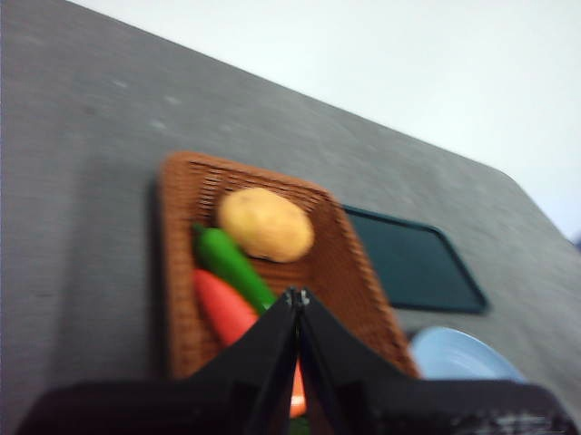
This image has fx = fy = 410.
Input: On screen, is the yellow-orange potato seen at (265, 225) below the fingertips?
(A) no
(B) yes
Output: (A)
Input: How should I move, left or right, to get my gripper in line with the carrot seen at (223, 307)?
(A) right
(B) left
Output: (B)
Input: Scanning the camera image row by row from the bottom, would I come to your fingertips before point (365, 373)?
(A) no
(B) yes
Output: (A)
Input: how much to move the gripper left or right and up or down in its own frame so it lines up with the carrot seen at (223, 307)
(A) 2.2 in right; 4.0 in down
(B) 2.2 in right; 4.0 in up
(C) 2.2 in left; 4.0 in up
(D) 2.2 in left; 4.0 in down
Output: (D)
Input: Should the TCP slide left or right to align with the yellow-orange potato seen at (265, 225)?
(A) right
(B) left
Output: (B)
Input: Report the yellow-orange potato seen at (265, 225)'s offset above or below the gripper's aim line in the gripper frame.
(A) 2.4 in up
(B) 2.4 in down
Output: (B)
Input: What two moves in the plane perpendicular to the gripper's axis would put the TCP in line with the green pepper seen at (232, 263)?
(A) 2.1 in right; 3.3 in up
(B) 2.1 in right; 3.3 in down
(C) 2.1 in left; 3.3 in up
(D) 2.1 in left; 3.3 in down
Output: (D)
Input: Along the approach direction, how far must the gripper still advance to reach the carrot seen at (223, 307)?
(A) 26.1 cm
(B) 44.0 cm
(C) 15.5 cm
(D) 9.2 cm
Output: (C)
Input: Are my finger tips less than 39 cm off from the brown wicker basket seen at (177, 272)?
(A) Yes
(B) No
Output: (A)
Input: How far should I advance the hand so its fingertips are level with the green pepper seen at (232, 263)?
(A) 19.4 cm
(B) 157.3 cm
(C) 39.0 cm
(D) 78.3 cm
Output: (A)
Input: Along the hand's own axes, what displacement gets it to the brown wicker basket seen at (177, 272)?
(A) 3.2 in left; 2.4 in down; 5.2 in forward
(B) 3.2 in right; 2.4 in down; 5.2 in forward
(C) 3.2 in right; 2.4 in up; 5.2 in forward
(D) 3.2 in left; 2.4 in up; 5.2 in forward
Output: (A)
